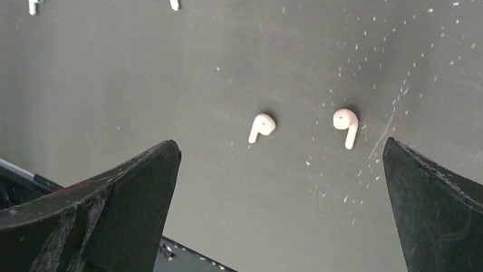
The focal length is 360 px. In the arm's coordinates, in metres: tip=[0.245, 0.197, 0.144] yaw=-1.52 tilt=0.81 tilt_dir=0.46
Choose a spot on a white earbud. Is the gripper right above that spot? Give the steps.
White earbud: at (345, 119)
Where the gripper would land: (349, 102)
Gap right in the picture ≈ 0.000 m
Gap up in the picture ≈ -0.011 m
Picture right, in the arm's axes = (cos(yaw), sin(yaw)) = (cos(-1.52), sin(-1.52)) = (0.051, -0.999)
Picture up, in the arm's axes = (-sin(yaw), cos(yaw)) = (0.999, 0.051)
Move = gap right × picture right + gap up × picture up = 0.000 × (0.051, -0.999) + (-0.011) × (0.999, 0.051) = (-0.011, -0.001) m
Goal = tip + move = (0.245, 0.197) + (-0.011, -0.001) = (0.234, 0.196) m
Length of the move = √((-0.011)² + (-0.001)²) = 0.011 m
Lined up (within 0.02 m)? 0.011 < 0.02, so yes
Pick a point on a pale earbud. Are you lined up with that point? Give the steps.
Pale earbud: at (263, 125)
Where the gripper would land: (349, 102)
Gap right in the picture ≈ -0.067 m
Gap up in the picture ≈ -0.023 m
Picture right, in the arm's axes = (cos(yaw), sin(yaw)) = (cos(-1.52), sin(-1.52)) = (0.051, -0.999)
Picture up, in the arm's axes = (-sin(yaw), cos(yaw)) = (0.999, 0.051)
Move = gap right × picture right + gap up × picture up = -0.067 × (0.051, -0.999) + (-0.023) × (0.999, 0.051) = (-0.026, 0.066) m
Goal = tip + move = (0.245, 0.197) + (-0.026, 0.066) = (0.219, 0.263) m
Length of the move = √((-0.026)² + 0.066²) = 0.071 m
Lined up (within 0.02 m)? 0.071 ≥ 0.02, so no
